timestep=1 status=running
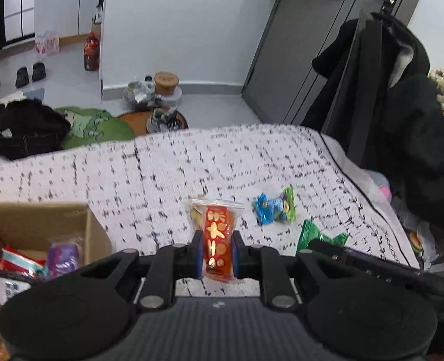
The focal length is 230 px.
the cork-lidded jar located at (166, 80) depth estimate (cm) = 109
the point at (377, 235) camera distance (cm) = 32
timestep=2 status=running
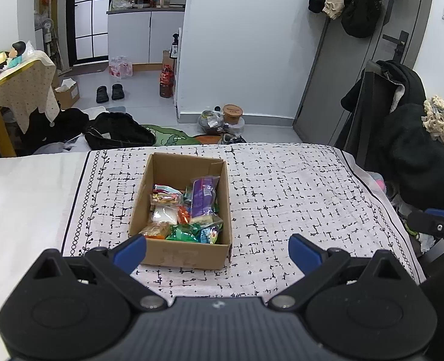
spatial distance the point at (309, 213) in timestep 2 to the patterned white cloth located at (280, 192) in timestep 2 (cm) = 9
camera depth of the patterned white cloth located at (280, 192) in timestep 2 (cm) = 55
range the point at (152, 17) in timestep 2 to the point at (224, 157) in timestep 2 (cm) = 223
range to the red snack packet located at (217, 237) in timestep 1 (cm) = 14
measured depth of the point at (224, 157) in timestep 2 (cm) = 61
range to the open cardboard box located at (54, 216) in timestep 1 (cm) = 16
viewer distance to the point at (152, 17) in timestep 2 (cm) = 186
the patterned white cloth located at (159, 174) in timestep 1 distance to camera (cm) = 32
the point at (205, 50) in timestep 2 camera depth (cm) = 128
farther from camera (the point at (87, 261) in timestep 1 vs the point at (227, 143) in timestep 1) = point at (227, 143) in timestep 1
